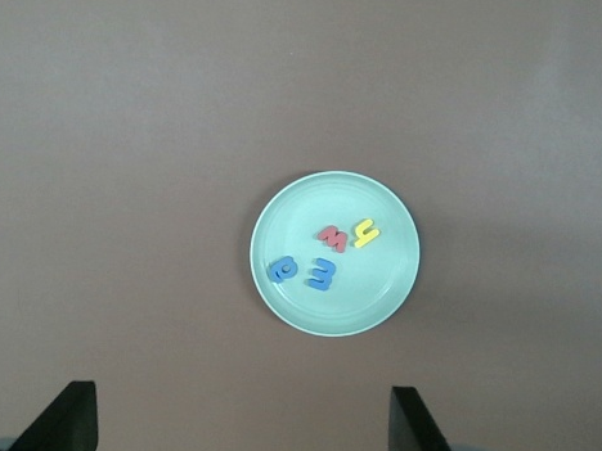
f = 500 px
Query: camera to pixel (493, 429) distance pls
Use cm.
Result: 66.1 cm.
Query: Guess how far pixel (528, 75) is from the lens. Use cm.
Result: 59.4 cm.
Query: Compute the depth of pixel (329, 384) in camera coordinates. Use cm.
Result: 64.3 cm.
Query: How far into the scene is pixel (354, 312), counting from the camera (cm)?
Result: 61.7 cm.
Query: For the log: distance between pixel (508, 12) and pixel (147, 407) (cm)?
Result: 65.7 cm.
Query: At what distance from the camera does pixel (508, 12) appear (cm)?
Result: 58.3 cm.
Query: Quick check: how far is pixel (528, 75) from pixel (329, 384) (cm)?
Result: 44.8 cm.
Query: depth from camera for pixel (562, 355)
Use cm.
Result: 64.9 cm.
